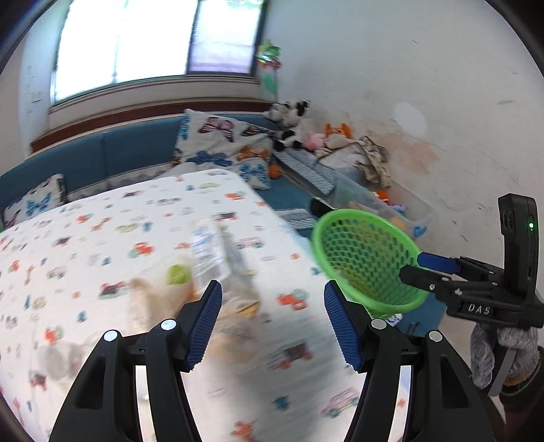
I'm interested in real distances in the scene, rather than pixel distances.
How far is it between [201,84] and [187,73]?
0.639 ft

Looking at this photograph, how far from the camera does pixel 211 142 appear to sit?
3.466ft

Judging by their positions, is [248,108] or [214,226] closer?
[214,226]

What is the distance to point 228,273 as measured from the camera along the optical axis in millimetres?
200

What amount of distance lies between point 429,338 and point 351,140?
114.6cm

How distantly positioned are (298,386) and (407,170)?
1.013m

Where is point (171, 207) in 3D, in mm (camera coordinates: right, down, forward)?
(-212, -51, 407)

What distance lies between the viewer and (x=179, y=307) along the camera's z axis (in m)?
0.209

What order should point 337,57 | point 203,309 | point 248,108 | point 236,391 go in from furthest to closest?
1. point 248,108
2. point 337,57
3. point 236,391
4. point 203,309

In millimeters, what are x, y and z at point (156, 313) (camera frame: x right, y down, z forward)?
(-118, 84, 181)

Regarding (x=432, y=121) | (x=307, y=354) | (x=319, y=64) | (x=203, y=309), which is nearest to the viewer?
(x=203, y=309)

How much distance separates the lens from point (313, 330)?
9.64 inches

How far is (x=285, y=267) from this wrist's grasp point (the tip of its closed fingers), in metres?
0.195

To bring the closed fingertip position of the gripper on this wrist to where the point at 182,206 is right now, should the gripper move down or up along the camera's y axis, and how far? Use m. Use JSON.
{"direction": "up", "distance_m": 0.087}

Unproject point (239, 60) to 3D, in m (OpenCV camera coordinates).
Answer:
(-0.316, -1.681, 1.526)

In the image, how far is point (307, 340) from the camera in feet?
0.766

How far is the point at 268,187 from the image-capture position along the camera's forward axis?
1152 millimetres

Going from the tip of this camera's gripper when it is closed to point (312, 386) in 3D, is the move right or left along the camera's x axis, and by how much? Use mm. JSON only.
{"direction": "right", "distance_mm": 46}

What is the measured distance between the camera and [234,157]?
1.126 m

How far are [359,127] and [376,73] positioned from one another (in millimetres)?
349

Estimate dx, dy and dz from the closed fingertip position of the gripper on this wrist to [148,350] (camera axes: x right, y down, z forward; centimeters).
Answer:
(-4.4, 0.8, -7.4)

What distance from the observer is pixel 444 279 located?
0.126 m

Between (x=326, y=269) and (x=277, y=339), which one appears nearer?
(x=277, y=339)

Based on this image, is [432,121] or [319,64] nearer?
[432,121]

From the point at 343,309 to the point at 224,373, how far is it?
6.91 inches

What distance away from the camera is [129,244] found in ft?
1.006

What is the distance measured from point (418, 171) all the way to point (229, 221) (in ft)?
2.947
